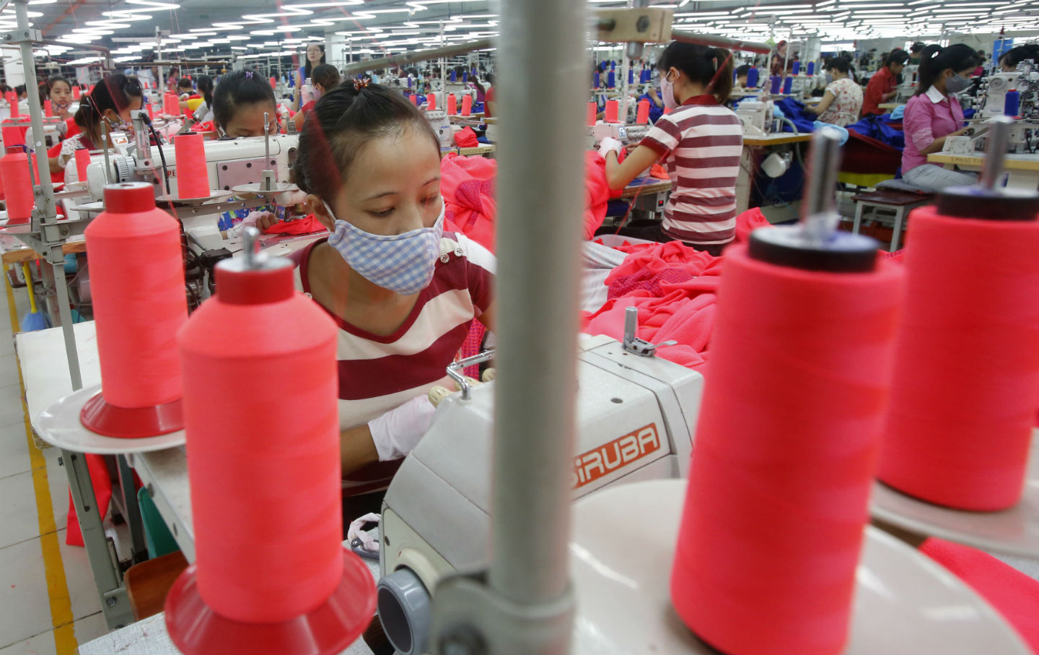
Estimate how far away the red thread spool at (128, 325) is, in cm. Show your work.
Opposite edges: (138, 181), (133, 438)
Actual span ≈ 27.7 cm
Span in pixels = sqrt((138 - 133)^2 + (438 - 181)^2) = 257 px
Focal length ≈ 710 px
Distance from the camera = focal length * actual span / span in pixels = 710 * 27.7 / 257 = 76.5 cm
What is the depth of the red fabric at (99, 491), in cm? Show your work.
Opposite edges: (99, 455), (78, 546)
Actual span ≈ 26.9 cm
Span in pixels = sqrt((99 - 78)^2 + (546 - 455)^2) = 93 px
Distance from the camera = focal length * actual span / span in pixels = 710 * 26.9 / 93 = 205.4 cm
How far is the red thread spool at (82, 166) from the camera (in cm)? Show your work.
Opposite edges: (81, 148), (85, 181)
Actual span ≈ 15.4 cm
Span in pixels = sqrt((85 - 81)^2 + (181 - 148)^2) = 33 px
Distance from the camera = focal length * actual span / span in pixels = 710 * 15.4 / 33 = 331.3 cm
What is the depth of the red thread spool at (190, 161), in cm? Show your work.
Opposite edges: (189, 132), (194, 198)
Actual span ≈ 23.4 cm
Span in pixels = sqrt((194 - 189)^2 + (198 - 132)^2) = 66 px
Distance from the camera = focal length * actual span / span in pixels = 710 * 23.4 / 66 = 251.7 cm
